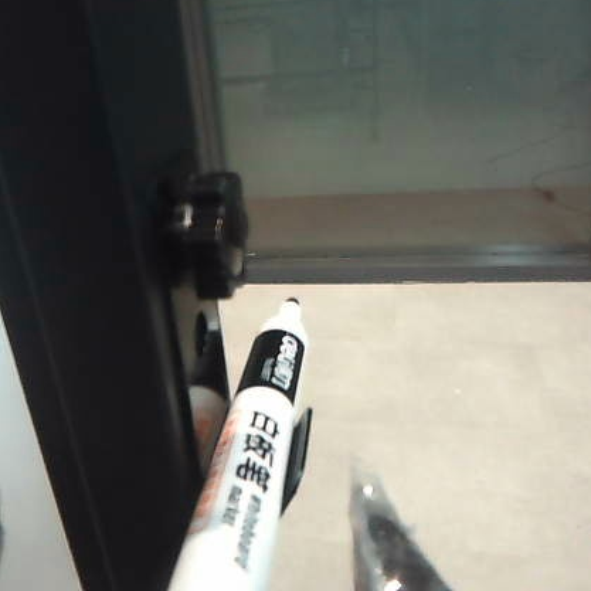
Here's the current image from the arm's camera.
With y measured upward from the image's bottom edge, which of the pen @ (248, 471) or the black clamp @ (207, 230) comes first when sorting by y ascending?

the pen

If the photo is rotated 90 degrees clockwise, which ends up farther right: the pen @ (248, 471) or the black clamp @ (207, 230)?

the black clamp

